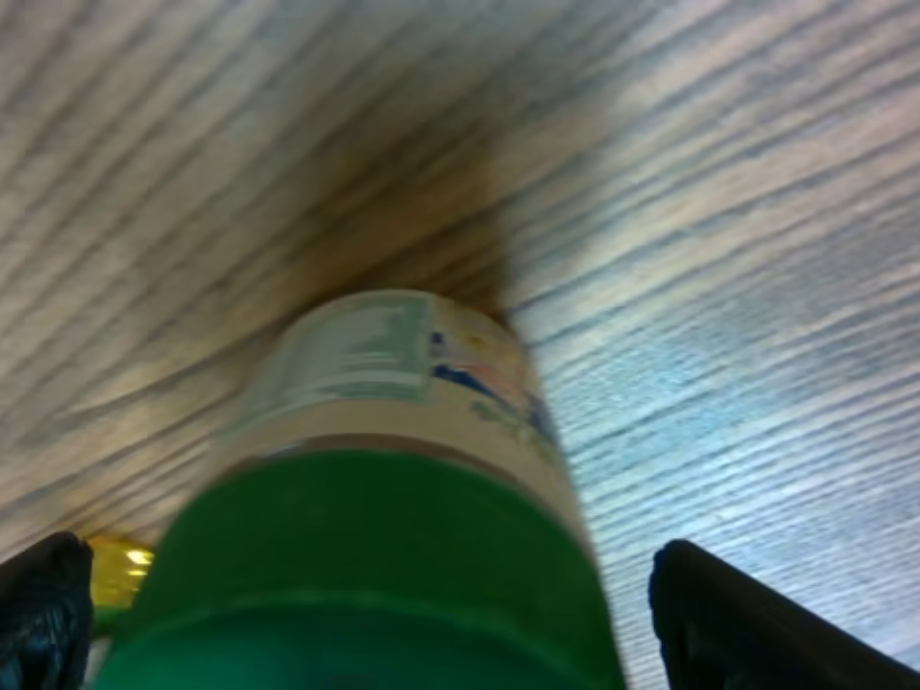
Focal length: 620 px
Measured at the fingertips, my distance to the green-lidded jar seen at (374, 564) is 1.5 in.
